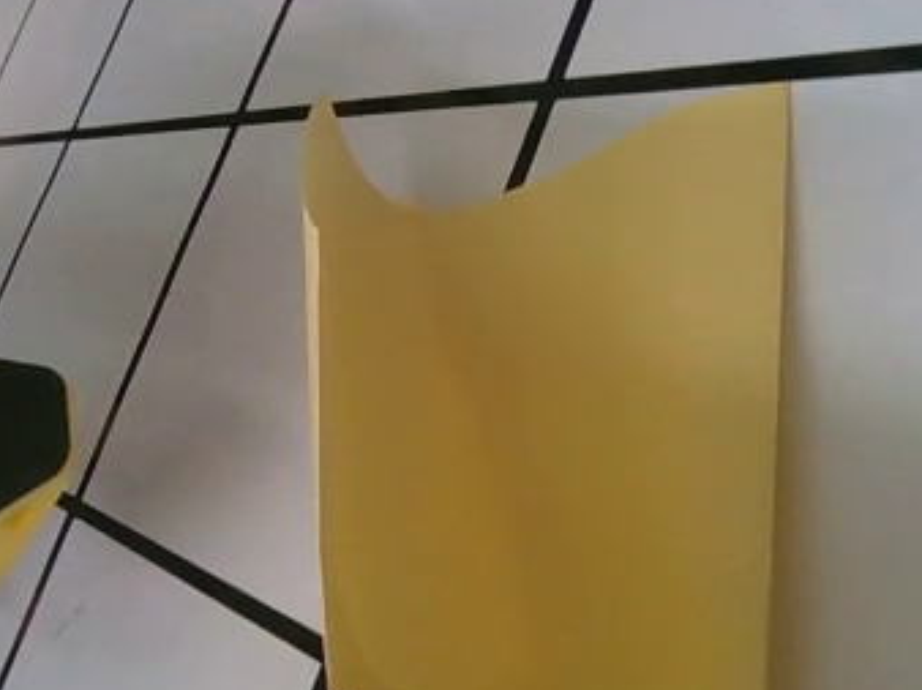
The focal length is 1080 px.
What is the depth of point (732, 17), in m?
0.158
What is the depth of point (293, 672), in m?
0.176
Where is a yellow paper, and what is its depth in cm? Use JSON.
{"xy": [546, 364], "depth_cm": 15.4}
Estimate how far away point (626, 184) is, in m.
0.158
